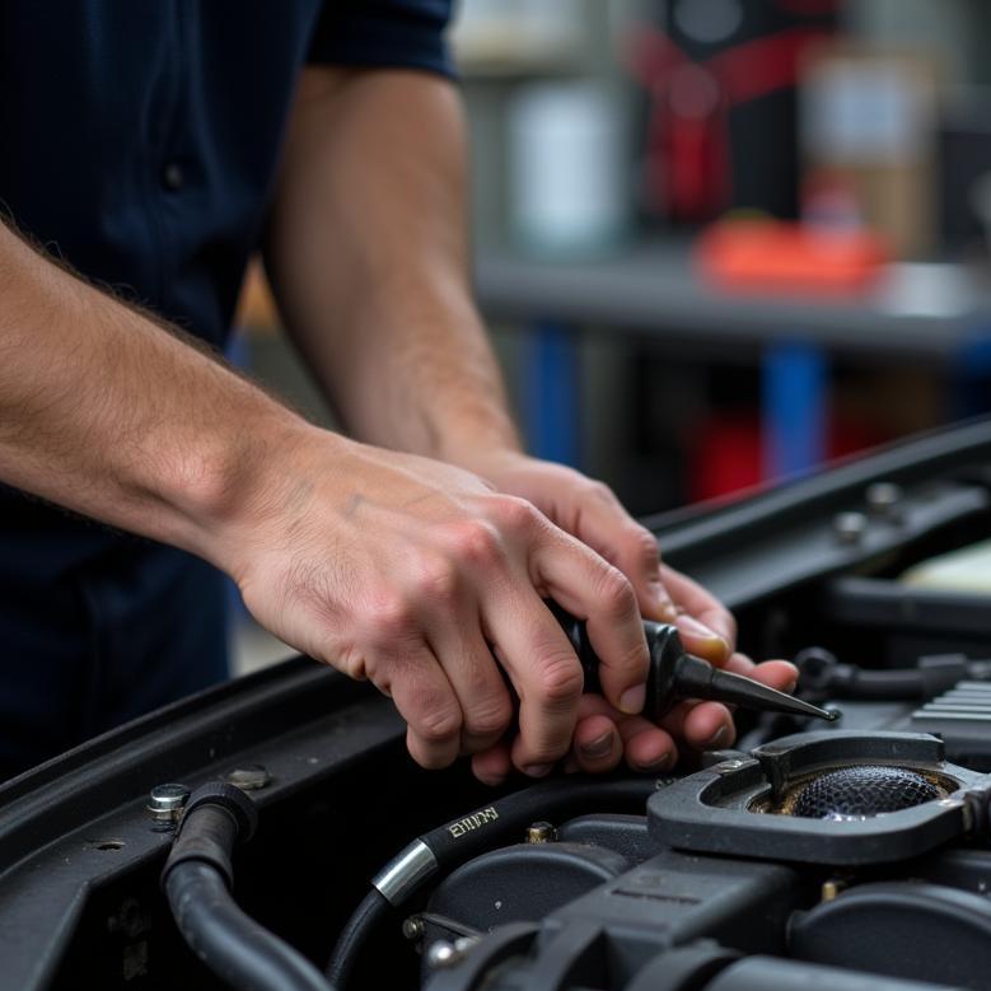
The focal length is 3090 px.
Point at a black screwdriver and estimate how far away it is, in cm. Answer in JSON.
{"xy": [685, 673], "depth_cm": 147.4}
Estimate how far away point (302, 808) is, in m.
1.453
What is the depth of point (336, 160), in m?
1.866
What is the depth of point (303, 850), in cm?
145.4
